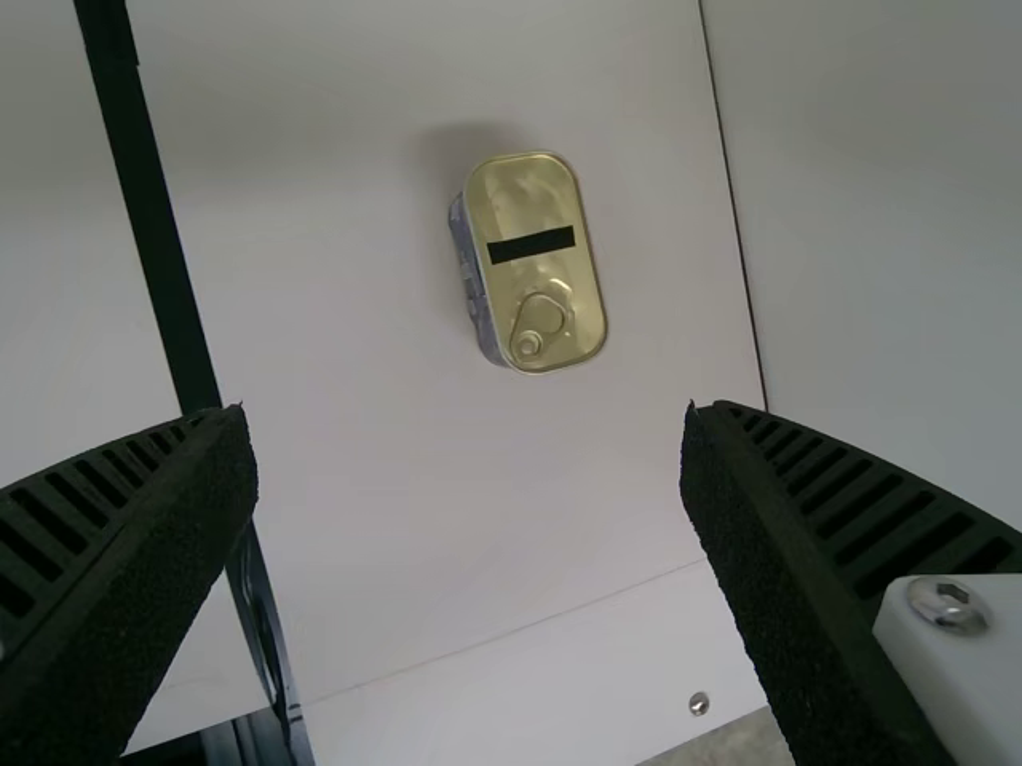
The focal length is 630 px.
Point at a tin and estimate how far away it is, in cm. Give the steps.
Location: (534, 264)
Edges: (502, 155), (549, 370)
Size in pixels = √((549 - 502)² + (370 - 155)²) = 220 px
True size ≈ 10.1 cm
Depth = focal length × true size / size in pixels = 630 × 10.1 / 220 = 28.9 cm
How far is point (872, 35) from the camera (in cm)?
27.7
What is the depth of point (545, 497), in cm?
34.6
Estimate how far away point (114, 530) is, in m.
0.079
